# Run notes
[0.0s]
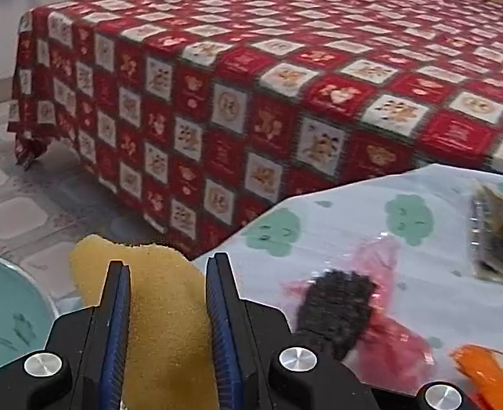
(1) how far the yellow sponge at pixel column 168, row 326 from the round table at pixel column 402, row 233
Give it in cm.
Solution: 29.9
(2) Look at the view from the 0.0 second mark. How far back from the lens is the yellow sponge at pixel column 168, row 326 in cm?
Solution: 11.2
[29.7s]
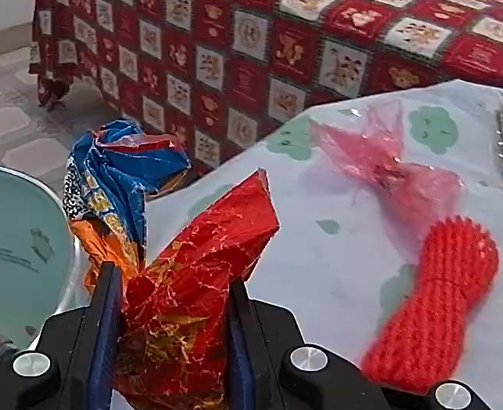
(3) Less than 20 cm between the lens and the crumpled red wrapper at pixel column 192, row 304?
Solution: yes
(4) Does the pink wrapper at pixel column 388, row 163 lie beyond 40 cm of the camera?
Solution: no
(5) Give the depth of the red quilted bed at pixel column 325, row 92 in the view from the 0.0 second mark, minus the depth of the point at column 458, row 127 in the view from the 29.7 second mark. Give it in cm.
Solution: 33.0
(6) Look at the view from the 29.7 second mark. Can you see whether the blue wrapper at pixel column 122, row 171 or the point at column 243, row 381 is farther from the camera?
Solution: blue wrapper at pixel column 122, row 171
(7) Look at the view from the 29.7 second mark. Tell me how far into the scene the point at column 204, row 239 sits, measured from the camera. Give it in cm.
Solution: 10.8
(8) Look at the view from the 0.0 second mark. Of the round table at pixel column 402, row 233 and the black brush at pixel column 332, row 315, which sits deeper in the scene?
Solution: round table
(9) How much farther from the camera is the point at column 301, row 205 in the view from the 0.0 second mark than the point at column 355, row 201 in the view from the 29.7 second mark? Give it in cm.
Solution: 10.0
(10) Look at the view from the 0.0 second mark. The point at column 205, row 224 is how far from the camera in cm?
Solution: 98.8
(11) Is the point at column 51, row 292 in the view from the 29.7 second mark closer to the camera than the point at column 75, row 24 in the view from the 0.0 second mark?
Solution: yes
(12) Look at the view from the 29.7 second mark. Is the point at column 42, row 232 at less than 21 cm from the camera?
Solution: no
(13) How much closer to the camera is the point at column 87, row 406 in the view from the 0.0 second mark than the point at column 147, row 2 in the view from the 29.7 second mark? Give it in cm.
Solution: 87.7
